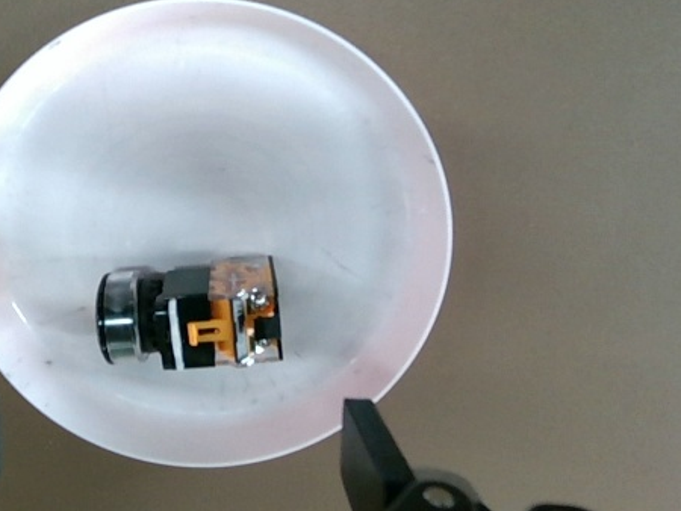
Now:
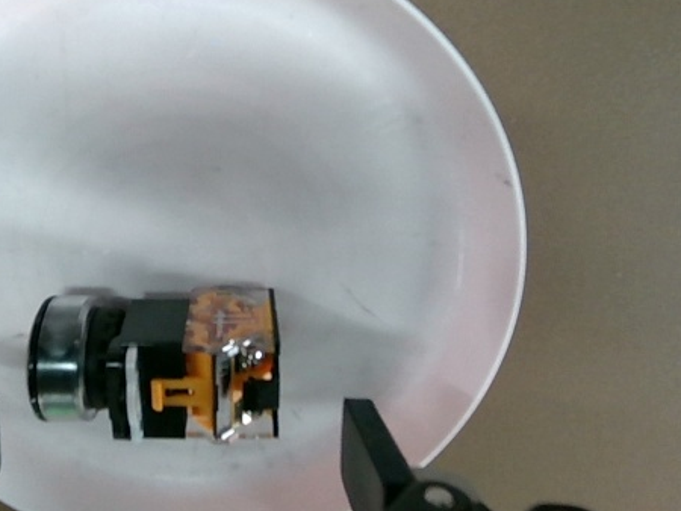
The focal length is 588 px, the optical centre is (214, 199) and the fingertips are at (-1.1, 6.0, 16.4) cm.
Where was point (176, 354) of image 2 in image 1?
[203, 302]
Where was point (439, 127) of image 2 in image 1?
[381, 125]
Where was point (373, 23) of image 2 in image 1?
[324, 56]
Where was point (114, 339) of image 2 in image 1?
[158, 296]
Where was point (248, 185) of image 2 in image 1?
[246, 179]
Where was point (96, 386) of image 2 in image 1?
[147, 333]
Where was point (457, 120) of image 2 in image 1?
[393, 119]
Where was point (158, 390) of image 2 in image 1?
[193, 331]
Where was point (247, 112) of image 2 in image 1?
[241, 126]
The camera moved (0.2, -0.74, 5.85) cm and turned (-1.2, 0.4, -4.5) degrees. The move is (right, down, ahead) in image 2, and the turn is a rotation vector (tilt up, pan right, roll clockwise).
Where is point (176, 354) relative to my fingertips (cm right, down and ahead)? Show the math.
Match in image 1: (203, 302)
Lens distortion: small
With the camera's turn undone = (203, 302) rotated by (1.2, -0.4, 4.5) degrees = (191, 288)
Disparity in y = 288 - 354 = -66 px
Pixels from centre = 288 - 199 = 89 px
Depth = (focal length * move down - pixels from centre * move ahead) / disparity = (588 * (-0.74) - 89 * 5.85) / (-66) = (-435.12 - 520.65) / (-66) = -955.77 / (-66) = 14.5 cm
Right of the camera = (x - centre x) * depth / focal length = (176 - 214) * 14.5 / 588 = -0.9 cm
Down from the camera = (y - centre y) * depth / focal length = (354 - 199) * 14.5 / 588 = 3.8 cm
From the fingertips = (right, down, depth) - fingertips = (-0.9, 3.8, 14.5) - (-1.1, 6.0, 16.4) = (0.2, -2.2, -1.9) cm
Between the fingers? no
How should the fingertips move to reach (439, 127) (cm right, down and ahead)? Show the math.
Match in image 1: (381, 125)
Lens distortion: small
With the camera's turn undone = (381, 125) rotated by (1.2, -0.4, 4.5) degrees = (383, 126)
Disparity in x = 383 - 439 = -56 px
Pixels from centre = 383 - 214 = 169 px
Depth = (focal length * move right - pixels from centre * move ahead) / disparity = (588 * 0.2 - 169 * 5.85) / (-56) = (117.6 - 988.65) / (-56) = -871.05 / (-56) = 15.6 cm
Right of the camera = (x - centre x) * depth / focal length = (439 - 214) * 15.6 / 588 = 6.0 cm
Down from the camera = (y - centre y) * depth / focal length = (127 - 199) * 15.6 / 588 = -1.9 cm
From the fingertips = (right, down, depth) - fingertips = (6.0, -1.9, 15.6) - (-1.1, 6.0, 16.4) = (7.1, -7.9, -0.8) cm
Between the fingers? no
